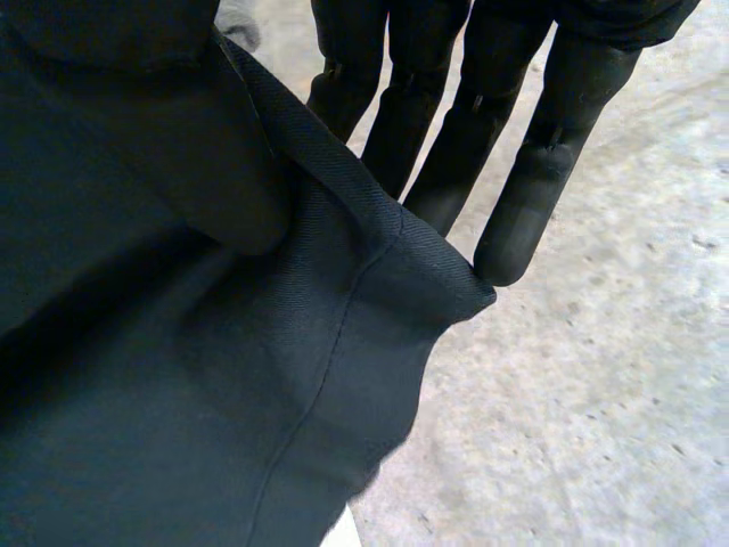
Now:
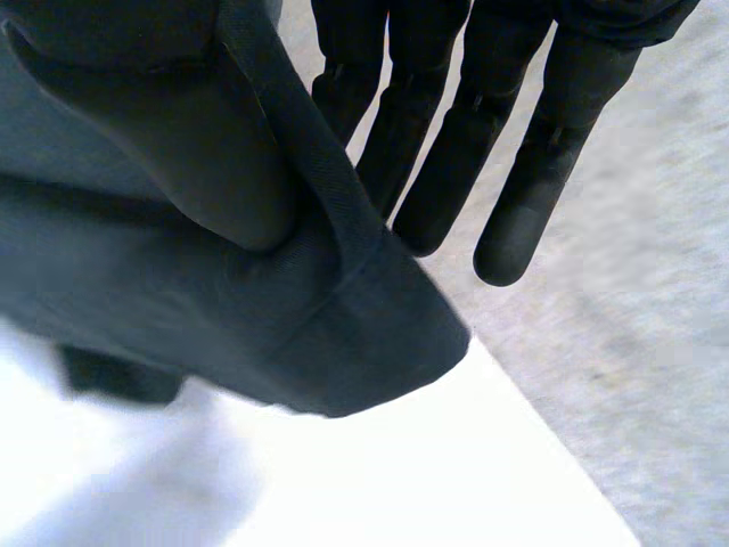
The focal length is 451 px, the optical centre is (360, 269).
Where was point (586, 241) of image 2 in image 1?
[454, 392]
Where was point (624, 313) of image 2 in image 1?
[463, 471]
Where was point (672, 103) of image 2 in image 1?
[559, 304]
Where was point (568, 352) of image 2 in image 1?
[406, 487]
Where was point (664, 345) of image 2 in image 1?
[485, 513]
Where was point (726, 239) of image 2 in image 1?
[561, 439]
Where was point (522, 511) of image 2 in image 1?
out of view
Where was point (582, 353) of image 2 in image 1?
[416, 493]
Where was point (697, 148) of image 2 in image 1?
[565, 351]
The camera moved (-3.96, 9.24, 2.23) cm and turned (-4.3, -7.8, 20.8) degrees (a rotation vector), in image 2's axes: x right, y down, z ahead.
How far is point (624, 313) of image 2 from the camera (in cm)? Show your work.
Same point in image 1: (463, 471)
Lens distortion: small
With the camera's turn undone = (463, 471) rotated by (4.3, 7.8, -20.8) degrees = (587, 380)
Shift in y = 380 - 313 = 67 px
Pixels from centre = 380 - 269 = 111 px
Depth = (focal length × move down - pixels from centre × move ahead) / shift = (451 × 9.24 - 111 × 2.23) / 67 = (4167.24 - 247.53) / 67 = 3919.71 / 67 = 58.5 cm
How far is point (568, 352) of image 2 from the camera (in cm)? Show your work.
Same point in image 1: (406, 487)
Lens distortion: small
With the camera's turn undone = (406, 487) rotated by (4.3, 7.8, -20.8) degrees = (535, 413)
Shift in y = 413 - 352 = 61 px
Pixels from centre = 413 - 269 = 144 px
Depth = (focal length × move down - pixels from centre × move ahead) / shift = (451 × 9.24 - 144 × 2.23) / 61 = (4167.24 - 321.12) / 61 = 3846.12 / 61 = 63.1 cm
